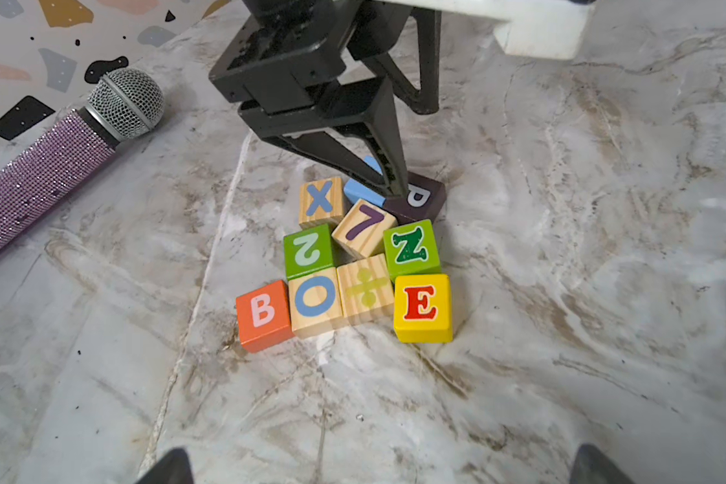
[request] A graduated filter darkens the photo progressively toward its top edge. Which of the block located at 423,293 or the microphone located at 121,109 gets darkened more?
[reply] The microphone
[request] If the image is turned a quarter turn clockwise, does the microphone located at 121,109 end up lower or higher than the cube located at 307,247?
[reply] Higher
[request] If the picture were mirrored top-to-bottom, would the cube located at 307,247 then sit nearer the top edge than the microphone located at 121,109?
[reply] Yes
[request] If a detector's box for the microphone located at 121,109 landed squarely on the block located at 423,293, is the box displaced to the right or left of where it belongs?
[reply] Right
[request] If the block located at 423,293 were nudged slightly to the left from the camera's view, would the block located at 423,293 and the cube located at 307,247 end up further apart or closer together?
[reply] Closer together
